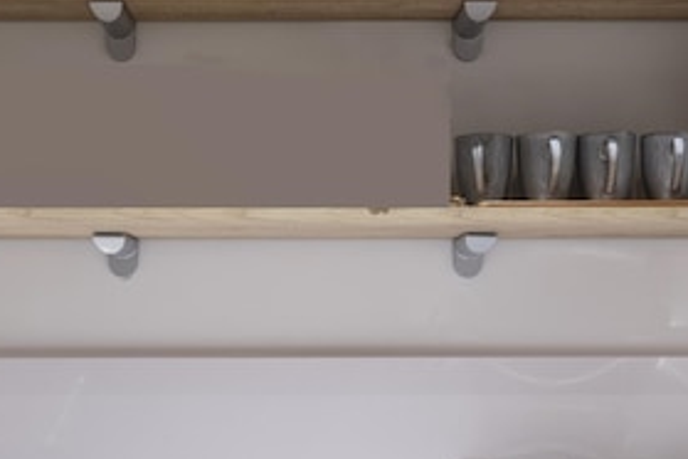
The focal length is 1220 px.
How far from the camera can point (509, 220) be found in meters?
1.60

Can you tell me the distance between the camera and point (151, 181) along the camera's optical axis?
1.61m

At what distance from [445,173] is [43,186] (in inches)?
20.8

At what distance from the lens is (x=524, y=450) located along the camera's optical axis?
1812 mm

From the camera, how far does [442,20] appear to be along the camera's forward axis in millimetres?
1879

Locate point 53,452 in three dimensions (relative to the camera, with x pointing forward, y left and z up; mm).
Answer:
(1781, 431, -331)

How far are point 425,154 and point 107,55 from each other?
1.82 ft

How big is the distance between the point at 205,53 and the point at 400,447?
66 cm

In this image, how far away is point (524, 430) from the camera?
1814 mm

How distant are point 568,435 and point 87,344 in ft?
2.40

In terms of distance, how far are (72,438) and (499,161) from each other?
29.1 inches

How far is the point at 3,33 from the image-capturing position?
186 centimetres

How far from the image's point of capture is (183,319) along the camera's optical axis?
1.83m

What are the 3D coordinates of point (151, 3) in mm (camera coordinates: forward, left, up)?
(1770, 278, 324)

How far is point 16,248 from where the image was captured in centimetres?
182

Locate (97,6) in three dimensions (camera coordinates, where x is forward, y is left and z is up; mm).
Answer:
(1734, 349, 315)

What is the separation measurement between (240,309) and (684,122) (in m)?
0.73

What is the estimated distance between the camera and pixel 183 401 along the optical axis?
5.88 feet
